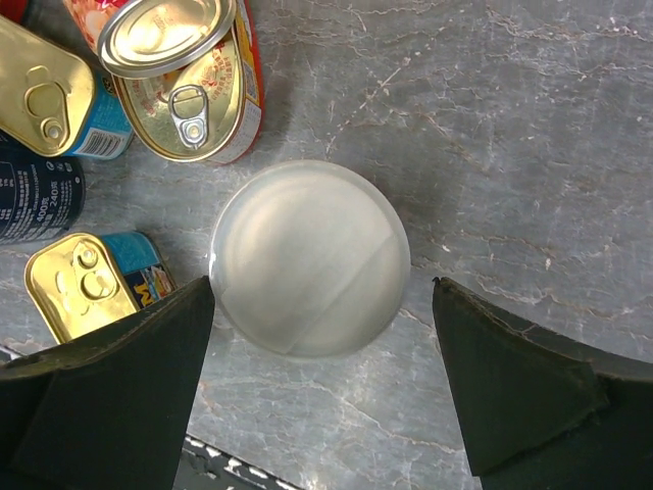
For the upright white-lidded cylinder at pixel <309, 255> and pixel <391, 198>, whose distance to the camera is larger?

pixel <391, 198>

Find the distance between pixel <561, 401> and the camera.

roughly 69 millimetres

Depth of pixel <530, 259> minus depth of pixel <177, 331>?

roughly 122 millimetres

